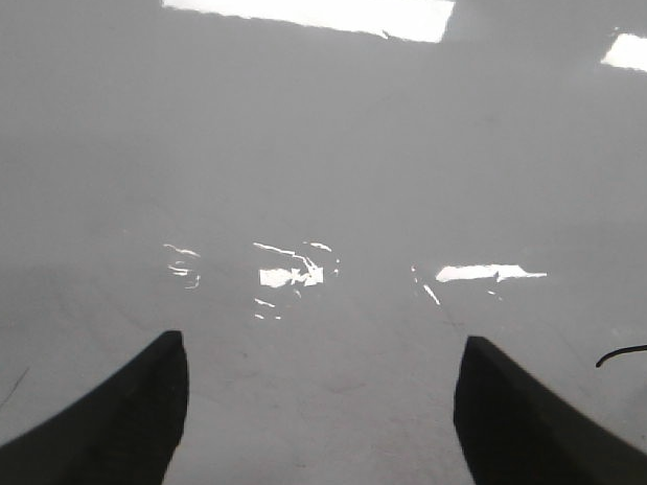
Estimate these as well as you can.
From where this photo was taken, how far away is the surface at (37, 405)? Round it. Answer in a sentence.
It's roughly 21 cm from the lens.
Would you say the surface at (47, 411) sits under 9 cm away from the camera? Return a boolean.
false
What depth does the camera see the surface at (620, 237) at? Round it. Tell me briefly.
29 cm or so.
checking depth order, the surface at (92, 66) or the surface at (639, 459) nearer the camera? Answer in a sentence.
It looks like the surface at (639, 459) is nearer.
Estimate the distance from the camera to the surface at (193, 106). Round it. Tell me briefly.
22 cm.
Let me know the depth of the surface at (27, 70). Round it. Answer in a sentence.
I'd say 20 cm.
